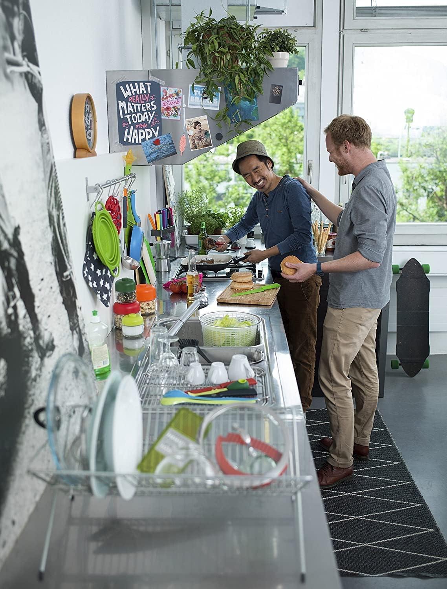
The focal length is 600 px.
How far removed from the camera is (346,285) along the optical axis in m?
2.63

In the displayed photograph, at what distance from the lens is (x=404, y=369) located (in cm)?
415

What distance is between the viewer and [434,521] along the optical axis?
2535mm

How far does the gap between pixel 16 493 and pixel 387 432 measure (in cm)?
265

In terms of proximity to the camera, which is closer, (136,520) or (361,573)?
(136,520)

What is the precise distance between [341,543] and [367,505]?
31 cm

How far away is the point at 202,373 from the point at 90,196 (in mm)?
735

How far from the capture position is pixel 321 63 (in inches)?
166

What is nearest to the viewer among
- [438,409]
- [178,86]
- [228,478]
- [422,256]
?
[228,478]

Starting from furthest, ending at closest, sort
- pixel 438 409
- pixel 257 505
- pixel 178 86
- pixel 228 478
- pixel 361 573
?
1. pixel 438 409
2. pixel 178 86
3. pixel 361 573
4. pixel 257 505
5. pixel 228 478

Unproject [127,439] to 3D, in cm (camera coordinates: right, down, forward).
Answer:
(-18, 28, 114)

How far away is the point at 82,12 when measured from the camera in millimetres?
2016

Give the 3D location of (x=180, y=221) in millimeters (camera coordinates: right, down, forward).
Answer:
(-322, -541, 4434)

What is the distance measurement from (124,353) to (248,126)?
4.16 ft

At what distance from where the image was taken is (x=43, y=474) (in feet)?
3.79

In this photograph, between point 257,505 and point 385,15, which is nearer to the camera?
point 257,505

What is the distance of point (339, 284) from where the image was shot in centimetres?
267

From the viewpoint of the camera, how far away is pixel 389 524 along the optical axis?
2531mm

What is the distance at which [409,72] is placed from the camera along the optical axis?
426cm

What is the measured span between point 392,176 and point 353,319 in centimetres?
217

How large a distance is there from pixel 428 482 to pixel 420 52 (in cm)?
298

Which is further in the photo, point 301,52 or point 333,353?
point 301,52

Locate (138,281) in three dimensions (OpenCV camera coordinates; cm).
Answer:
(-42, -6, 296)
